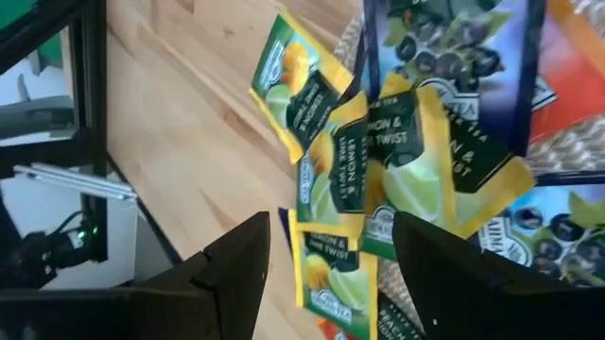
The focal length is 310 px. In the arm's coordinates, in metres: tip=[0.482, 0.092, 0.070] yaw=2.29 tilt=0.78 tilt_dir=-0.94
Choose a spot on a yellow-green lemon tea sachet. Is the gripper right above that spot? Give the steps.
Yellow-green lemon tea sachet: pixel (410, 187)
Spot straight below the gripper: (391, 195)
Error right in the picture: about 0.007 m
Error up in the picture: about 0.005 m
Picture right, in the arm's axes = (cos(yaw), sin(yaw)) = (cos(2.29), sin(2.29)) = (-0.659, 0.752)
Picture up, in the arm's axes = (-sin(yaw), cos(yaw)) = (-0.752, -0.659)
Move = error right * picture right + error up * picture up = 0.007 * (-0.659, 0.752) + 0.005 * (-0.752, -0.659) = (-0.008, 0.002) m
Target = tip + move = (0.482, 0.092) + (-0.008, 0.002) = (0.474, 0.094) m
Length of the move = sqrt((-0.008)^2 + 0.002^2) = 0.008 m
Lined up (within 0.02 m)? 0.008 < 0.02, so yes
